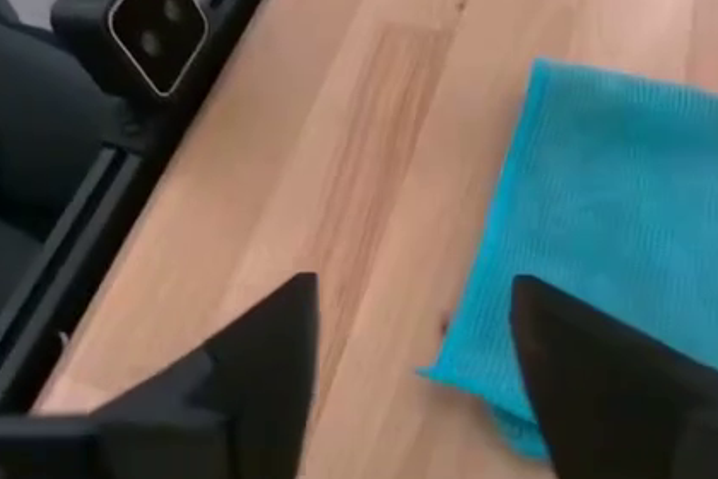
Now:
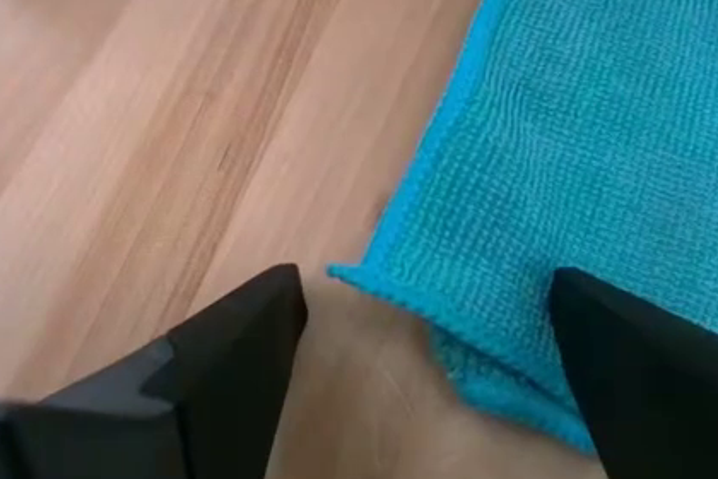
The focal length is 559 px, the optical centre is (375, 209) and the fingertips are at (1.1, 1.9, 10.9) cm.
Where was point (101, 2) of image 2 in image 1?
[256, 195]
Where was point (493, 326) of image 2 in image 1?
[524, 398]
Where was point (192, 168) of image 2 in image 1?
[320, 306]
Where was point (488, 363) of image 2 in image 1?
[526, 426]
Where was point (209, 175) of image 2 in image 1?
[331, 311]
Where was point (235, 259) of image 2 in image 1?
[349, 370]
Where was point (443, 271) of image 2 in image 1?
[488, 363]
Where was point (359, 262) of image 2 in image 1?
[432, 363]
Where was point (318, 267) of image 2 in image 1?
[403, 370]
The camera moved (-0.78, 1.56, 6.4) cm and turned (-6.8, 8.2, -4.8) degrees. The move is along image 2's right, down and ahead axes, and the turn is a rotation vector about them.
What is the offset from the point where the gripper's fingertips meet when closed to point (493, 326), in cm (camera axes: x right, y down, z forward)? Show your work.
Same point in image 1: (524, 398)
Lens distortion: small
Corrected for the turn = (524, 398) rotated by (6.8, -8.2, 4.8) degrees = (425, 331)
Parallax in x = 425 - 493 = -68 px
Pixels from centre = 425 - 375 = 50 px
Depth = (focal length * move right - pixels from centre * move ahead) / parallax = (559 * (-0.78) - 50 * 6.4) / (-68) = (-436.02 - 320) / (-68) = -756.02 / (-68) = 11.1 cm
Right of the camera = (x - centre x) * depth / focal length = (493 - 375) * 11.1 / 559 = 2.3 cm
Down from the camera = (y - centre y) * depth / focal length = (326 - 209) * 11.1 / 559 = 2.3 cm
From the fingertips = (right, down, depth) - fingertips = (2.3, 2.3, 11.1) - (1.1, 1.9, 10.9) = (1.2, 0.4, 0.2) cm
Between the fingers? yes
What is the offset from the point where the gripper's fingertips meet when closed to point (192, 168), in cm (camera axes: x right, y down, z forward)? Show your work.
Same point in image 1: (320, 306)
Lens distortion: small
Corrected for the turn = (320, 306) rotated by (6.8, -8.2, 4.8) degrees = (233, 232)
Parallax in y = 232 - 168 = 64 px
Pixels from centre = 232 - 209 = 23 px
Depth = (focal length * move down - pixels from centre * move ahead) / parallax = (559 * 1.56 - 23 * 6.4) / 64 = (872.04 - 147.2) / 64 = 724.84 / 64 = 11.3 cm
Right of the camera = (x - centre x) * depth / focal length = (192 - 375) * 11.3 / 559 = -3.7 cm
Down from the camera = (y - centre y) * depth / focal length = (168 - 209) * 11.3 / 559 = -0.8 cm
From the fingertips = (right, down, depth) - fingertips = (-3.7, -0.8, 11.3) - (1.1, 1.9, 10.9) = (-4.8, -2.7, 0.4) cm
Between the fingers? no
